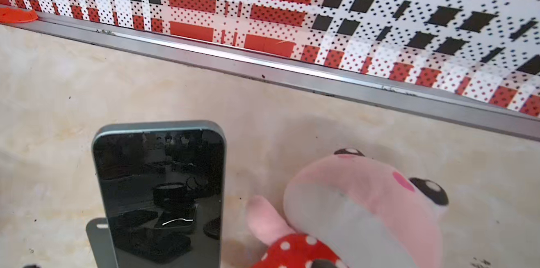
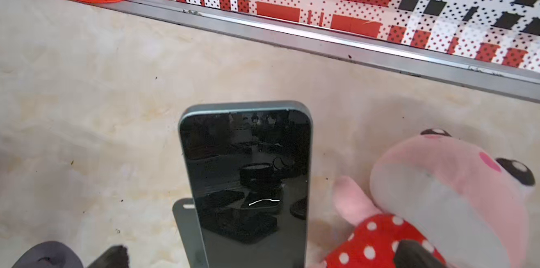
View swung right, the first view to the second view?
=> no
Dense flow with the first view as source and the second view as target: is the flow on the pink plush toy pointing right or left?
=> right
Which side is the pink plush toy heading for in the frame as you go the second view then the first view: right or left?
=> left
